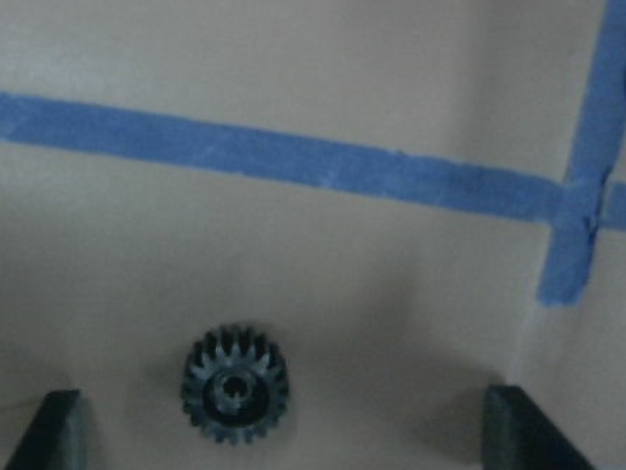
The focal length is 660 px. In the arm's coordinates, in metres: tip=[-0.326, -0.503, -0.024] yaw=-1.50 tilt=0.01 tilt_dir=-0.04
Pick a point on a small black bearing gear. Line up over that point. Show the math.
Small black bearing gear: at (237, 386)
Going straight down, the gripper lands at: (279, 402)
Error right in the image ≈ -0.009 m
Error up in the image ≈ 0.013 m
Image right, in the arm's axes = (cos(yaw), sin(yaw)) = (cos(-1.50), sin(-1.50)) = (0.071, -0.997)
Image up, in the arm's axes = (-sin(yaw), cos(yaw)) = (0.997, 0.071)
Move = error right × image right + error up × image up = -0.009 × (0.071, -0.997) + 0.013 × (0.997, 0.071) = (0.012, 0.010) m
Goal = tip + move = (-0.326, -0.503) + (0.012, 0.010) = (-0.314, -0.493) m
Length of the move = √(0.012² + 0.010²) = 0.016 m
Lined up already (within 0.02 m)? 0.016 < 0.02, so yes
